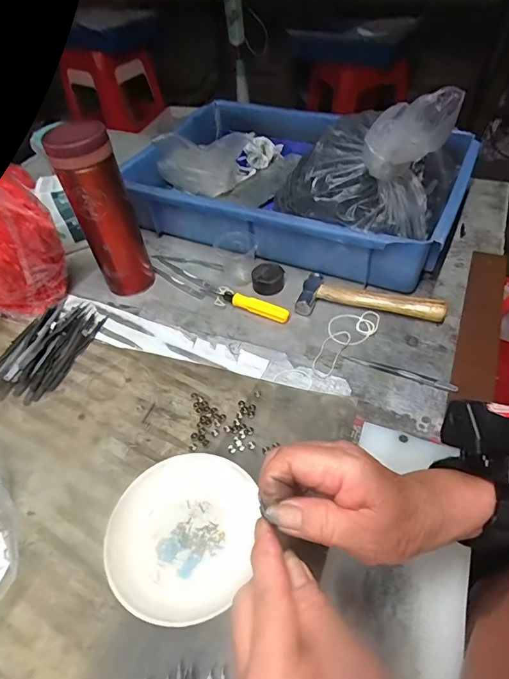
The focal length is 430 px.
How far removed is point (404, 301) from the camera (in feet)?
1.522

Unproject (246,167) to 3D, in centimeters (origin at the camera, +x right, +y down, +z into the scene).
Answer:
(-1.3, -29.5, 73.6)

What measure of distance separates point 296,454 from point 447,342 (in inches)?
10.95

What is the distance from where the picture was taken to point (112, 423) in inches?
15.93

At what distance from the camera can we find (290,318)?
0.486 meters

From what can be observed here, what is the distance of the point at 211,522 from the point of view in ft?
1.088

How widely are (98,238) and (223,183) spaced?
0.234 meters

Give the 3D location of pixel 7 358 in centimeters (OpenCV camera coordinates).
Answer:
(-26.4, 2.1, 46.1)

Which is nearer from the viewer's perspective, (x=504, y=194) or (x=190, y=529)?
(x=190, y=529)

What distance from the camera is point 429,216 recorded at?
46.0cm

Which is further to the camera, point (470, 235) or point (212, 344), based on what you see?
point (470, 235)

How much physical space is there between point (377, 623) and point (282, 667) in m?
0.118

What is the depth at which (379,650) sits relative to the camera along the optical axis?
0.866 feet

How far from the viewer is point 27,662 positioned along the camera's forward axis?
11.17 inches

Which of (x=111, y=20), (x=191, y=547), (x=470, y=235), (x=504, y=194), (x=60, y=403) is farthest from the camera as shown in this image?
(x=111, y=20)

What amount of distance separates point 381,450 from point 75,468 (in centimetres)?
26.6

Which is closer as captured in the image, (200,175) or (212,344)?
(212,344)

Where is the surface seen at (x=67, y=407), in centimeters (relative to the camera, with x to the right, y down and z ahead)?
(-18.3, 6.7, 42.1)

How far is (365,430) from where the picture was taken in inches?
14.81

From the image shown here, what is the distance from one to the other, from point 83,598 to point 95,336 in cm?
26.8

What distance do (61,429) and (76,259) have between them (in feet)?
0.857

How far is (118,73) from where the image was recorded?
1.921 m

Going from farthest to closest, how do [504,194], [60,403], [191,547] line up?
[504,194] → [60,403] → [191,547]
